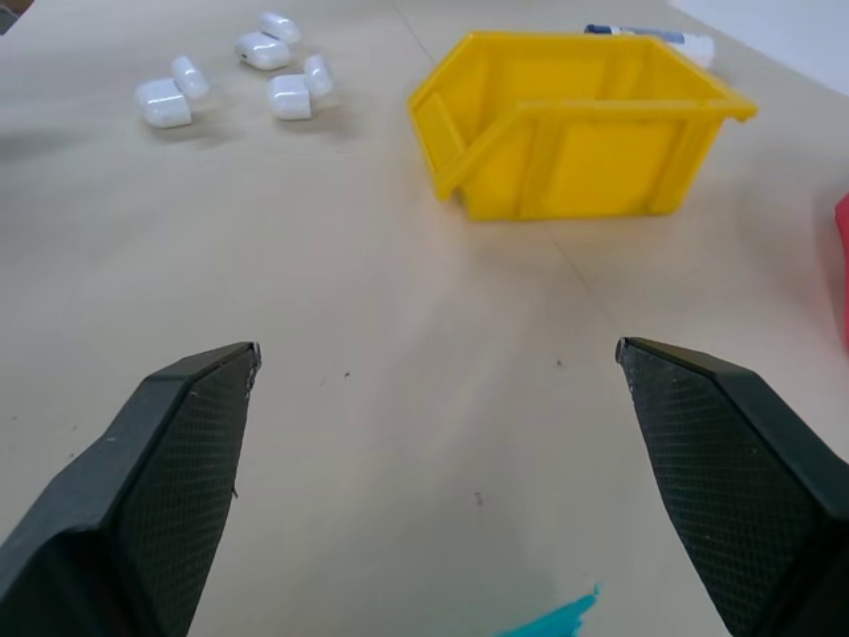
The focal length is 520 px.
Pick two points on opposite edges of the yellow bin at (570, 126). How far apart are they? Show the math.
Real span: about 17.8 cm
Edge pixels: (414, 126), (719, 126)
Span in the image = 719 - 414 = 305 px
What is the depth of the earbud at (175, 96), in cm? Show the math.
Real span: about 5.2 cm
Edge pixels: (145, 120), (202, 76)
Span in the image = sqrt((202 - 145)^2 + (120 - 76)^2) = 72 px
Distance = focal length * real span / span in the image = 520 * 5.2 / 72 = 37.6 cm
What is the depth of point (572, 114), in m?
0.26
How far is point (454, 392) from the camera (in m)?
0.22
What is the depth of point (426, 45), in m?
0.53
